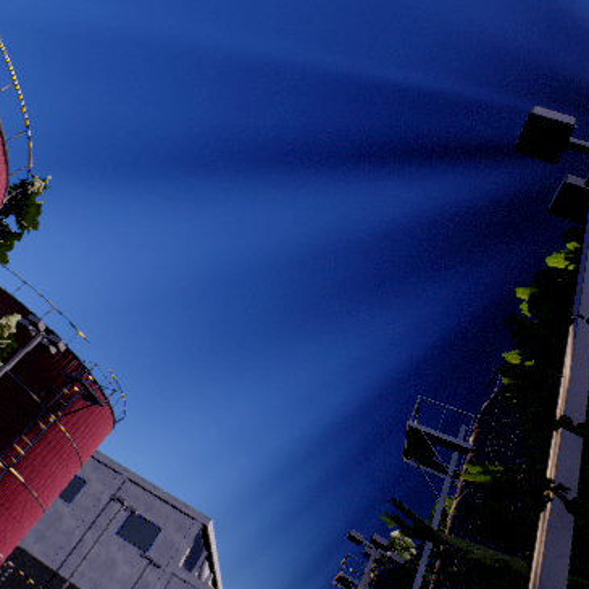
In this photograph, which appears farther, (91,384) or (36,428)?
(91,384)

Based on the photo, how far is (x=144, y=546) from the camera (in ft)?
184

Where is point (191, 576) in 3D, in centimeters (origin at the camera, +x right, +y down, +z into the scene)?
(-982, 2685, 5344)

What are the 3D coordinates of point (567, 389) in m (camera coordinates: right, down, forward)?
(2.43, 0.81, 4.62)

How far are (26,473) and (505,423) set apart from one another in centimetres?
2662

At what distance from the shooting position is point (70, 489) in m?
59.0

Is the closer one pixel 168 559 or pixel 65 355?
pixel 65 355

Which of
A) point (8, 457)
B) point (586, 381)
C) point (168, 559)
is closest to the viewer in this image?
point (586, 381)

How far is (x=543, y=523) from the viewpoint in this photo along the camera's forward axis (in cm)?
399

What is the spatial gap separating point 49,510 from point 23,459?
32766mm

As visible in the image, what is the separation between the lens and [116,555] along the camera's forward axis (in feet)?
181

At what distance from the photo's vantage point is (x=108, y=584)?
5361 cm

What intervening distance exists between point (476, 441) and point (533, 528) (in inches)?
477

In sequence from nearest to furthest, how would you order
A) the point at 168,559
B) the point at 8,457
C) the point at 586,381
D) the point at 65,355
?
1. the point at 586,381
2. the point at 8,457
3. the point at 65,355
4. the point at 168,559

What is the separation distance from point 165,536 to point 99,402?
31.4m

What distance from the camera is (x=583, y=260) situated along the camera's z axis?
19.0 ft

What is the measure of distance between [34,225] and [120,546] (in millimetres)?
40312

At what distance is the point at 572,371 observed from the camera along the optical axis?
473cm

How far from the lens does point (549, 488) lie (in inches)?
157

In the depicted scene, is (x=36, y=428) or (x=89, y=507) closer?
(x=36, y=428)

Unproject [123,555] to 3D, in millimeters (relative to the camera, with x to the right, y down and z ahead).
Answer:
(-16925, 25639, 55207)

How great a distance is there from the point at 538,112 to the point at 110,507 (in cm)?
6087

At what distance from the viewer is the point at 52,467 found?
31.6 m
